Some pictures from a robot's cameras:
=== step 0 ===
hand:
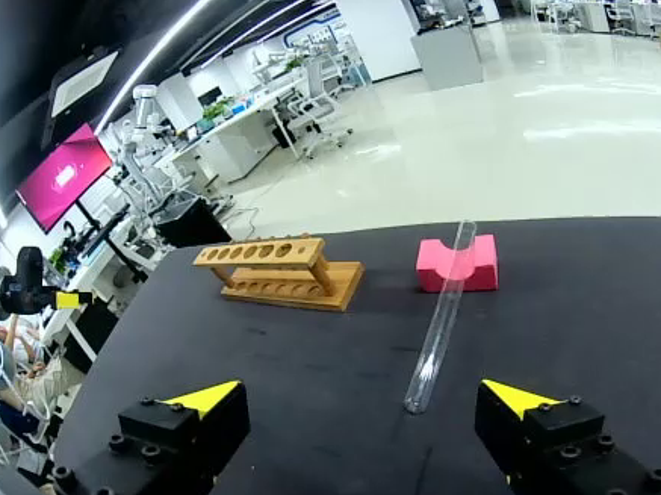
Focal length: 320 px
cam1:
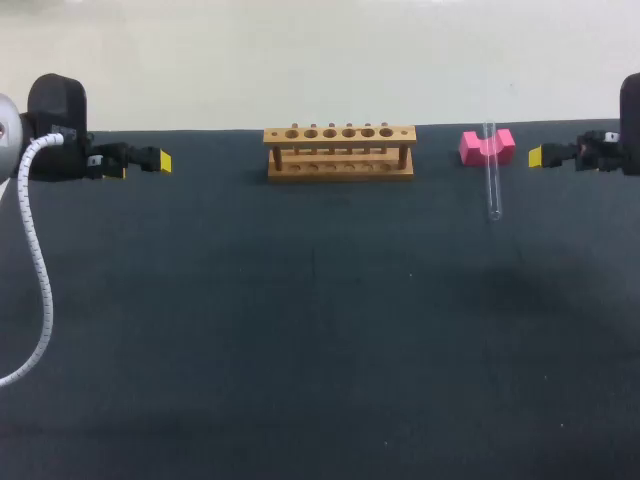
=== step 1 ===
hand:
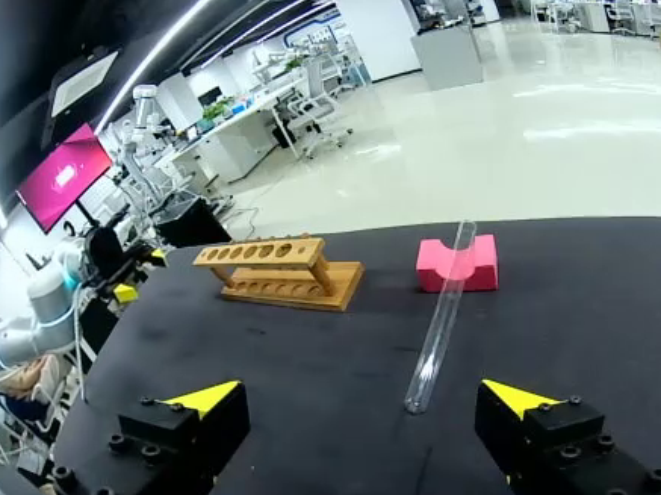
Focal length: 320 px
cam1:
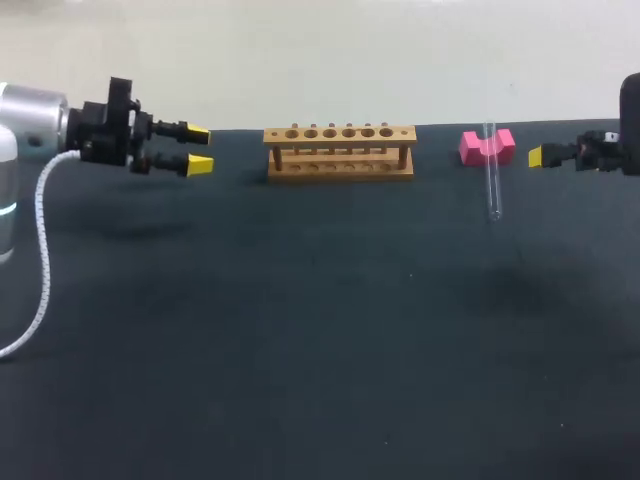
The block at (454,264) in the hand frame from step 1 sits 30.5 cm from the camera.
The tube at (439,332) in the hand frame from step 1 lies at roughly 28.3 cm from the camera.
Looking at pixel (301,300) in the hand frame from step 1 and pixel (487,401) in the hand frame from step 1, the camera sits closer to pixel (487,401) in the hand frame from step 1.
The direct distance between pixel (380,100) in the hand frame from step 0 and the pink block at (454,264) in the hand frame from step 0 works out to 415.9 cm.
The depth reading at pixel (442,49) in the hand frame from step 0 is 297.2 cm.
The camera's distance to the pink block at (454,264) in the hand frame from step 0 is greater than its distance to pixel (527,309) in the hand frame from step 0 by 5.1 cm.
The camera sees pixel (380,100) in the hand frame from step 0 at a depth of 392.5 cm.
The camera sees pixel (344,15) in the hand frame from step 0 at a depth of 412.6 cm.
